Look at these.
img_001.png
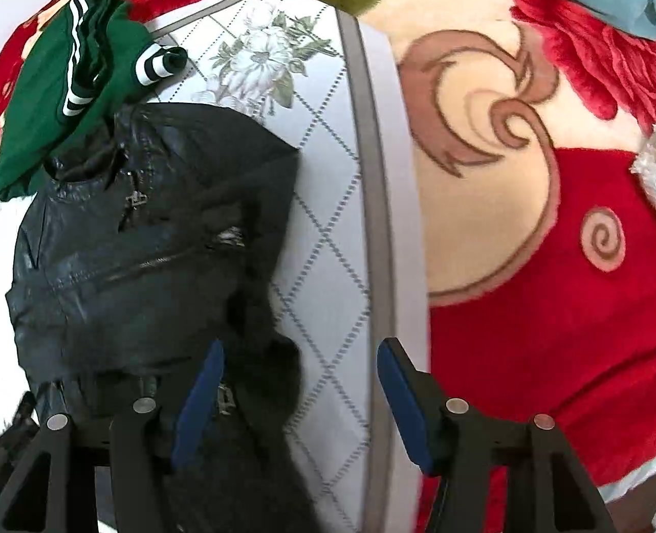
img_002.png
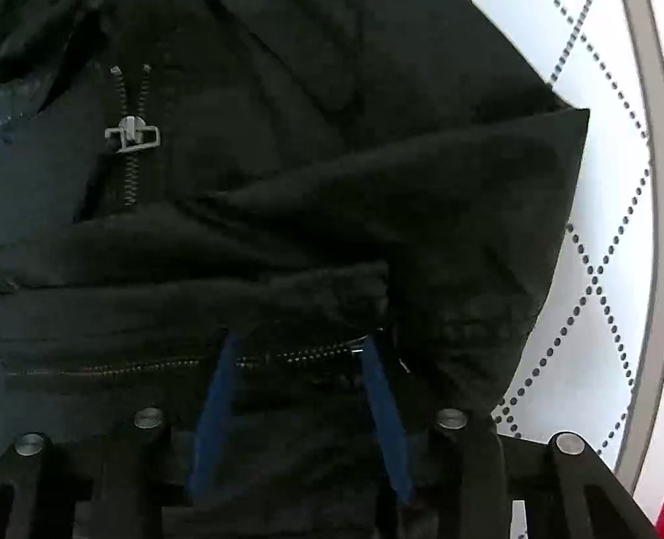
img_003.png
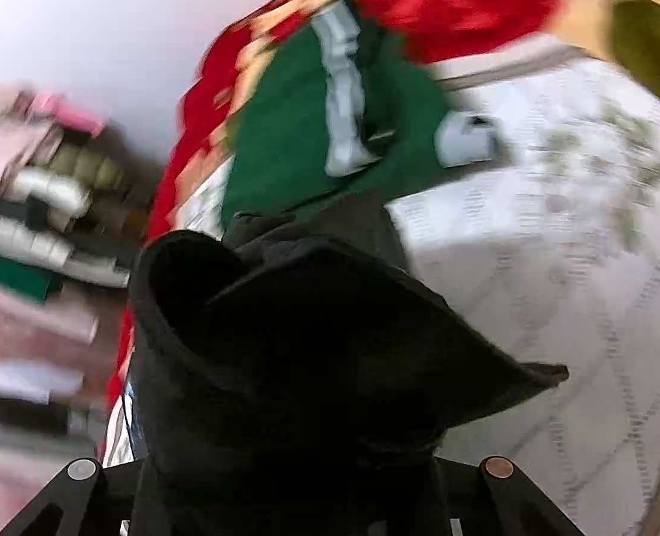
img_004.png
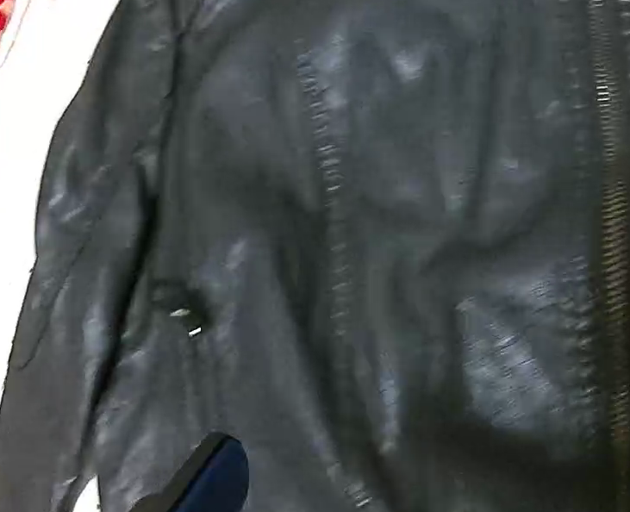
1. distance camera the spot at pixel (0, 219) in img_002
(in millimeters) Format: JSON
{"estimate_mm": 127}
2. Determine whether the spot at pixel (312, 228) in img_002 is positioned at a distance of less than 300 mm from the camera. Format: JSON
{"estimate": true}
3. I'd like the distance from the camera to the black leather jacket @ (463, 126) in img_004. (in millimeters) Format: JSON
{"estimate_mm": 196}
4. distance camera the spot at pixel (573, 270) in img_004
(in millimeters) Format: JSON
{"estimate_mm": 165}
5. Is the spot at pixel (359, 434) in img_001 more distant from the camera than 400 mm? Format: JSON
{"estimate": false}
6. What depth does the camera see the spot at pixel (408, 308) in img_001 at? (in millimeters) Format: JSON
{"estimate_mm": 208}
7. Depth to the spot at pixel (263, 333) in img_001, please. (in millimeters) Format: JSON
{"estimate_mm": 217}
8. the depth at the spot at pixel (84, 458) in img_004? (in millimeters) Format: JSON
{"estimate_mm": 286}
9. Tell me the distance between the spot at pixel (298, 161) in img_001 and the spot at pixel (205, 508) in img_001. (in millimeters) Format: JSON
{"estimate_mm": 268}
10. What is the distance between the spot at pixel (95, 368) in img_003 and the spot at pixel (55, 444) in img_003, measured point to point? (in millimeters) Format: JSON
{"estimate_mm": 517}
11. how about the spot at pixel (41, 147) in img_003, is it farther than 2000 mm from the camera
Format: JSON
{"estimate": false}
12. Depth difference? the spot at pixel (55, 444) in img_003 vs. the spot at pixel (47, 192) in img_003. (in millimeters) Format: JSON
{"estimate_mm": 335}
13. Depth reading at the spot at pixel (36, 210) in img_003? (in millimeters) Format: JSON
{"estimate_mm": 994}
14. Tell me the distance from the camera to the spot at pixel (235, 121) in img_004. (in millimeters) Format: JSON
{"estimate_mm": 263}
